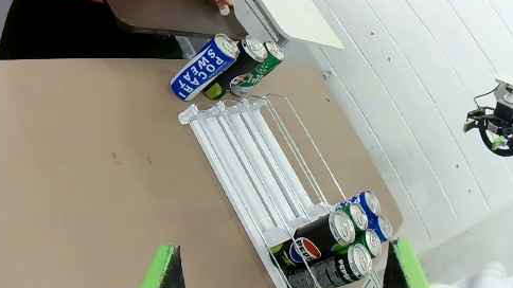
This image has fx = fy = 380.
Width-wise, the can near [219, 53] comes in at 5.0 cm.
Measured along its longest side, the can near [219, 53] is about 13.7 cm.
